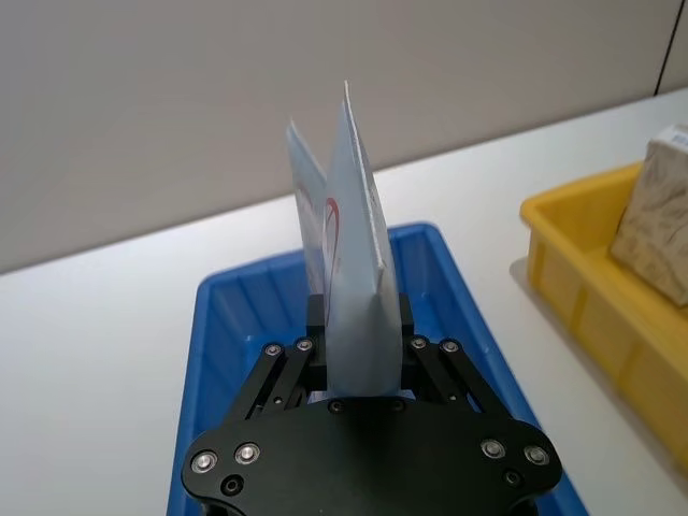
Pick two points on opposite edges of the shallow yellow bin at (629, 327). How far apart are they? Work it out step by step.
Actual size ≈ 16.9 cm
Edges: (571, 183), (651, 428)
Apparent size = √((651 - 571)² + (428 - 183)²) = 258 px
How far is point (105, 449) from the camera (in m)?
0.30
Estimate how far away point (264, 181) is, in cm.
46.6
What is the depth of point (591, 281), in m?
0.25
